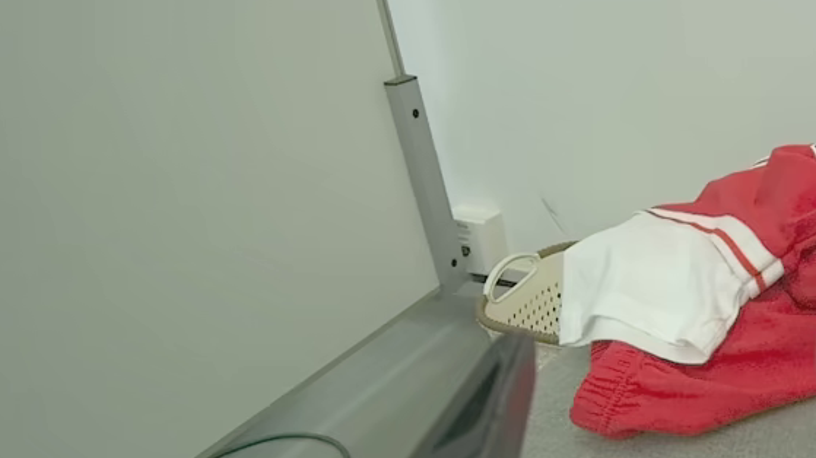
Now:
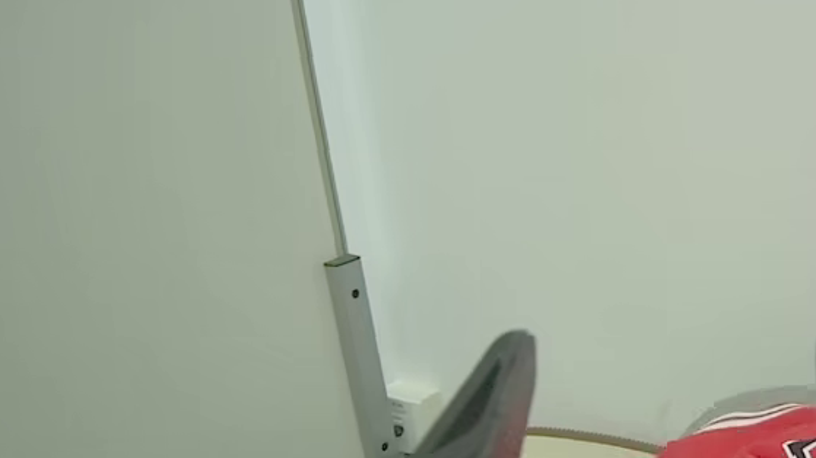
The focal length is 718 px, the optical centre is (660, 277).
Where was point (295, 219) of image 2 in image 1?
[356, 38]
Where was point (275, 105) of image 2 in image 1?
out of view
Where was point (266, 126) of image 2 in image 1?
out of view
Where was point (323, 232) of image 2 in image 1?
[380, 56]
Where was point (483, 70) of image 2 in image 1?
out of view
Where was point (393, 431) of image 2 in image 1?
[460, 250]
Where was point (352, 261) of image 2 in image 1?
[410, 81]
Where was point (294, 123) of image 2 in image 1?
out of view
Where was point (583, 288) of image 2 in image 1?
[632, 99]
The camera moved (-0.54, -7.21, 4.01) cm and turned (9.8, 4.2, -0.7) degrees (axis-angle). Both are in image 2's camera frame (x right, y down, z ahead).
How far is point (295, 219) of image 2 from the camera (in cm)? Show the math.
In image 1: (356, 38)
Lens distortion: small
Without the rotation = (356, 38) rotated by (-9.8, -4.2, 0.7) degrees = (308, 159)
Shift in y = 159 - 219 = -60 px
Pixels from centre = 159 - 277 = -118 px
Depth = (focal length · move down - pixels from centre · move ahead) / shift = (718 · (-7.21) - (-118) · 4.01) / (-60) = (-5176.78 - (-473.18)) / (-60) = -4703.6 / (-60) = 78.4 cm
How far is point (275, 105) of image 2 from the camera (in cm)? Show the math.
In image 1: out of view, so can't triangulate
Depth ≈ 73.7 cm
